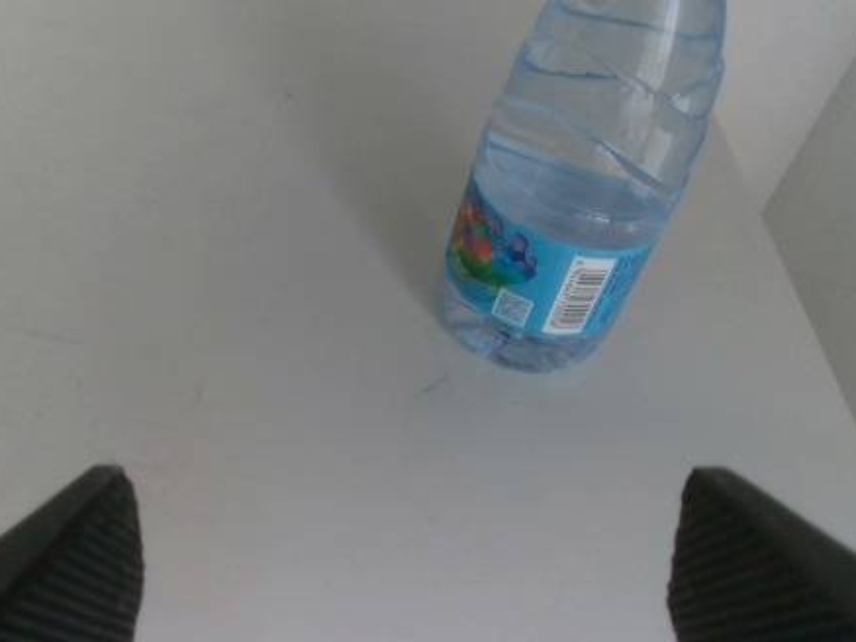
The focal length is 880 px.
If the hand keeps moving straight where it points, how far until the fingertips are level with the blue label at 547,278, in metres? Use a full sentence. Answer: In the gripper's forward direction, the gap from the tips to the blue label at 547,278 measures 0.157 metres.
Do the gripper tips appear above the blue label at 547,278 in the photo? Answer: No.
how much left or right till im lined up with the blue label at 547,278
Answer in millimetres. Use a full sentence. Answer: The horizontal offset in the image from the tool tip to the blue label at 547,278 is 49 millimetres right.
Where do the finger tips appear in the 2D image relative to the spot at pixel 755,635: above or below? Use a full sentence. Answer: In the 2D image, the finger tips are above the spot at pixel 755,635.
